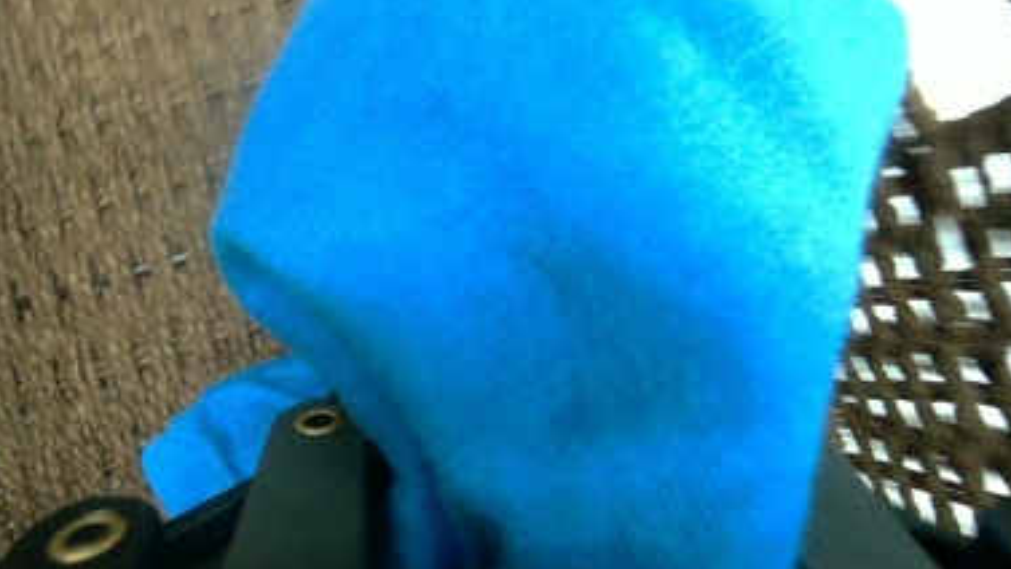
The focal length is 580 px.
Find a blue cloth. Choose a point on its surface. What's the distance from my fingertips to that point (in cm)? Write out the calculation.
Where the fingertips would meet: at (503, 334), depth ≈ 11.4 cm
Blue cloth: at (583, 280), depth ≈ 6.0 cm
Ahead = object depth - fingertip depth = 6.0 - 11.4 = -5.4 cm
Right of the fingertips ≈ 0.4 cm
Down from the fingertips ≈ -0.9 cm
Total distance = √(ahead² + right² + down²) = √((-5.4)² + 0.4² + (-0.9)²) = 5.5 cm
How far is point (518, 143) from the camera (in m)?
0.062
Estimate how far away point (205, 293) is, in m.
0.183
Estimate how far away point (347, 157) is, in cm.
6.9
